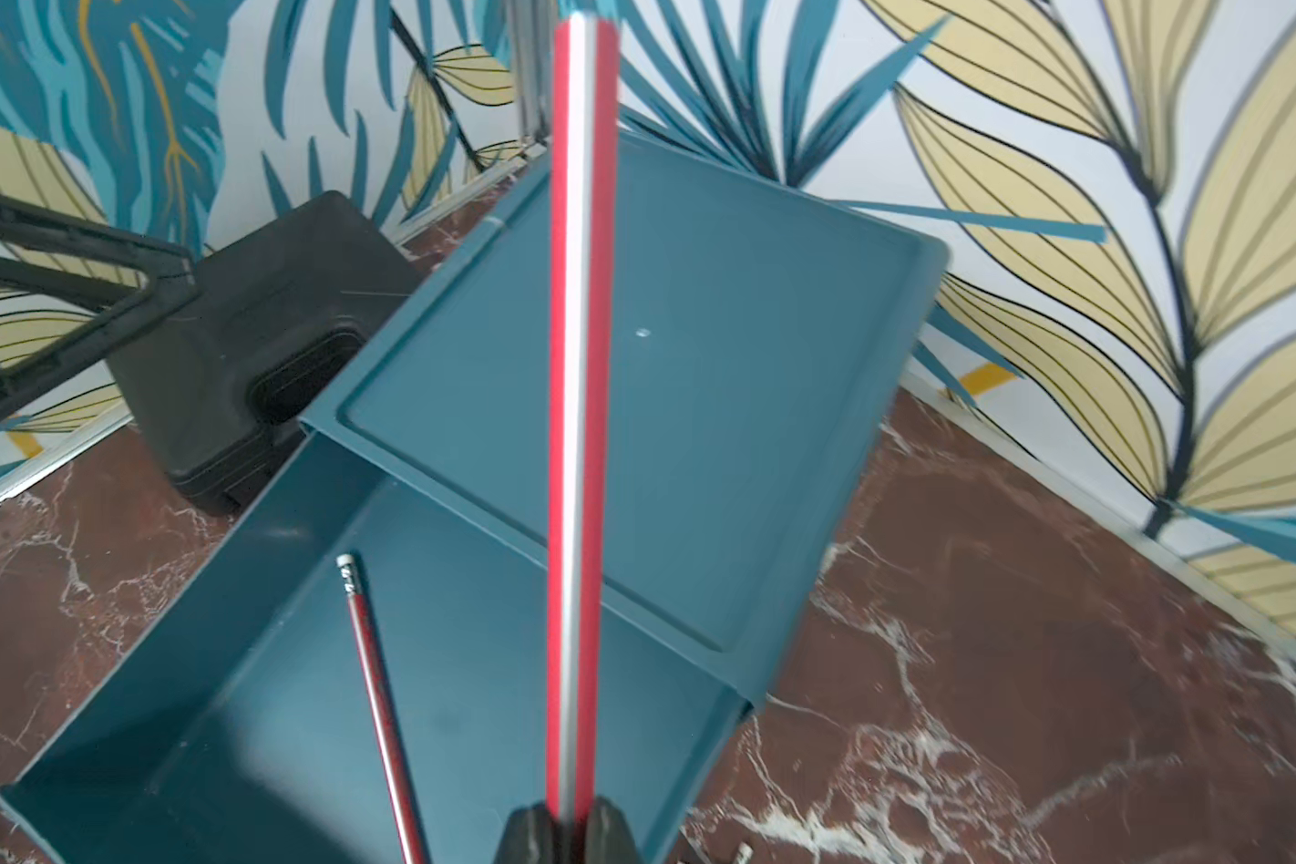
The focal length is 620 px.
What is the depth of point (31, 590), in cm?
45.1
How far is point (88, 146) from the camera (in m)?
0.452
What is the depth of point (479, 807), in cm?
23.6
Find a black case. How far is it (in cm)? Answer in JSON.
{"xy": [221, 376], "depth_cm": 45.1}
